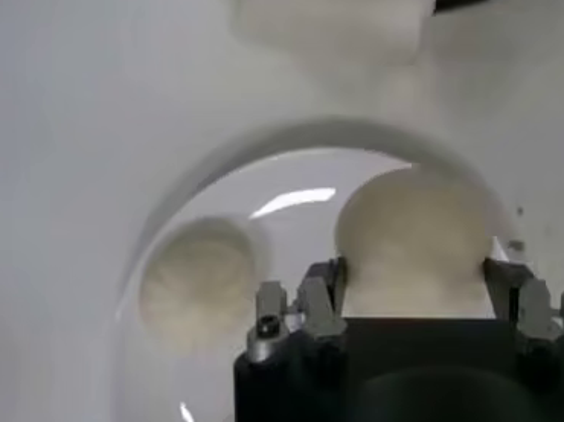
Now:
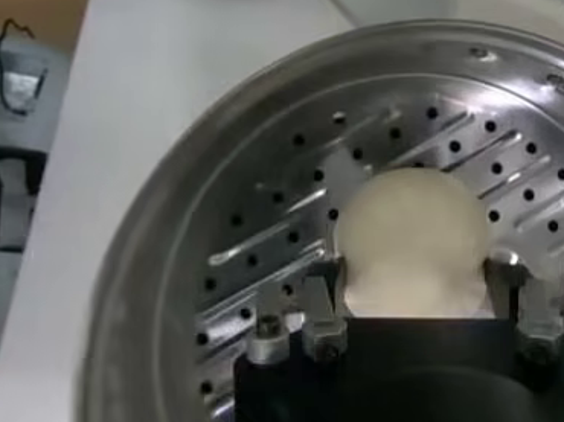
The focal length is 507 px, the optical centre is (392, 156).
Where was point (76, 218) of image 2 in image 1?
out of view
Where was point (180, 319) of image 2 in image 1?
out of view
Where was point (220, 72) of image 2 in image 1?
out of view
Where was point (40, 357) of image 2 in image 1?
out of view
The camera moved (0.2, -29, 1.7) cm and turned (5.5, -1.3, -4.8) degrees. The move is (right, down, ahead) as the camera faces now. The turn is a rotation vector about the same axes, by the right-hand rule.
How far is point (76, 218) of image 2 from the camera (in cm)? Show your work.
In image 1: out of view, so can't triangulate
Estimated depth: about 40.2 cm
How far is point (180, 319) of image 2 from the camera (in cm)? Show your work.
In image 1: out of view, so can't triangulate
Estimated depth: about 25.2 cm
